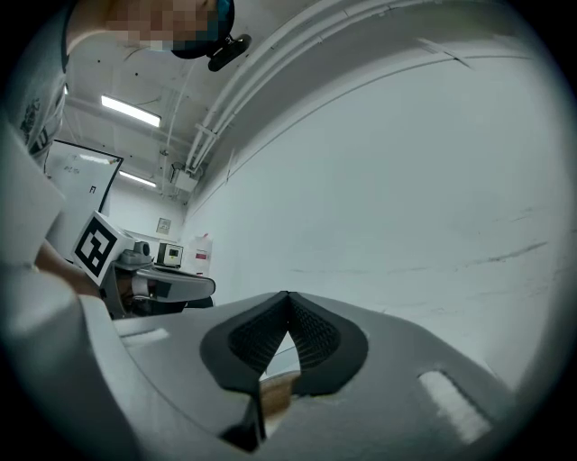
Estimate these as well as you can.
- viewer distance to the surface at (x=380, y=196) (centimetres): 43.5
- viewer distance to the surface at (x=214, y=275) (centimetres): 119.3
- viewer distance to the surface at (x=324, y=102) (centimetres): 76.7
- viewer distance to the surface at (x=261, y=228) (centimetres): 84.8
- viewer distance to the surface at (x=168, y=174) (centimetres): 277.6
- viewer distance to the surface at (x=288, y=305) (centimetres): 10.1
- distance camera to the surface at (x=258, y=170) (centimetres): 109.1
- the surface at (x=288, y=305) to the surface at (x=261, y=228) dist (centimetres): 77.0
